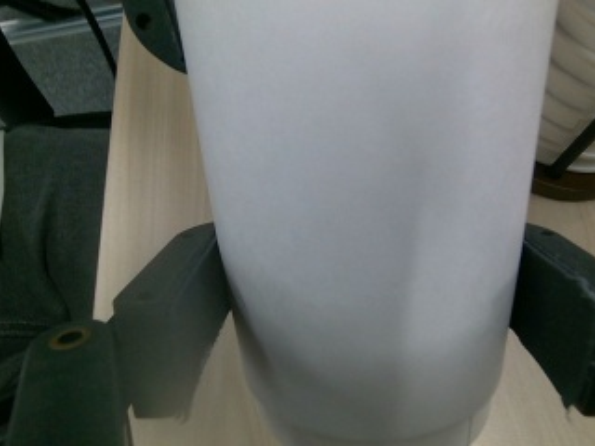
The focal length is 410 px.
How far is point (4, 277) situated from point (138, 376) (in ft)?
1.059

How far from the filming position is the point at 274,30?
0.053m

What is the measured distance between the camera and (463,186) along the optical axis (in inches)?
2.37

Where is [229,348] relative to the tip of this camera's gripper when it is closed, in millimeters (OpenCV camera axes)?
(-51, 58, 97)

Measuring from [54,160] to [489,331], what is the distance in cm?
37.7

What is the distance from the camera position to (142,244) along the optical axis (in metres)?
0.234

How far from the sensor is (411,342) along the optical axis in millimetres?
70

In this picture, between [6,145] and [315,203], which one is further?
[6,145]

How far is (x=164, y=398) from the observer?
0.071 metres

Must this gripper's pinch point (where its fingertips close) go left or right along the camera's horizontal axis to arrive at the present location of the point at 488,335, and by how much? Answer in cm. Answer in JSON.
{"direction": "right", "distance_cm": 2.0}

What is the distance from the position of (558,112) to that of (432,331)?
159mm

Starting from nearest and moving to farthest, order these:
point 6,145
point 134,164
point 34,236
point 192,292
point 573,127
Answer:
point 192,292 → point 573,127 → point 134,164 → point 34,236 → point 6,145

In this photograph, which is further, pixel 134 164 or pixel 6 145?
pixel 6 145

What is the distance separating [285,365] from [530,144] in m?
0.060

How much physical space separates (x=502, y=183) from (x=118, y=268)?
0.705ft

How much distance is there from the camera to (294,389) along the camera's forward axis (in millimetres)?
79

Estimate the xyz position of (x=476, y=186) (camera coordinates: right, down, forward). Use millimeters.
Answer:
(28, -6, 61)

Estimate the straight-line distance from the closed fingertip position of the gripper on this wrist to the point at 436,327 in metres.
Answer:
0.044

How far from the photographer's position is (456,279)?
0.220ft

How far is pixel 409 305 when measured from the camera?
0.067 metres

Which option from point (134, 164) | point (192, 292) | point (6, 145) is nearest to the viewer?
point (192, 292)

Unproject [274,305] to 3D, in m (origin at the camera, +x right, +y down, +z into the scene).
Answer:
(-0.004, 0.015, 0.074)

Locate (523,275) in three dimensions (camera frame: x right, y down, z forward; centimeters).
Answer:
(4.9, 1.1, 8.4)

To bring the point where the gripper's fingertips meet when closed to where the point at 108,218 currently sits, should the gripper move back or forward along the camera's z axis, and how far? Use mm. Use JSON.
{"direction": "forward", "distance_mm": 131}

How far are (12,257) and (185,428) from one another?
0.735 feet

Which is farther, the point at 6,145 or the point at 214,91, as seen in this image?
the point at 6,145

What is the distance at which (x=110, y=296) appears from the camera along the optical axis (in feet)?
0.735
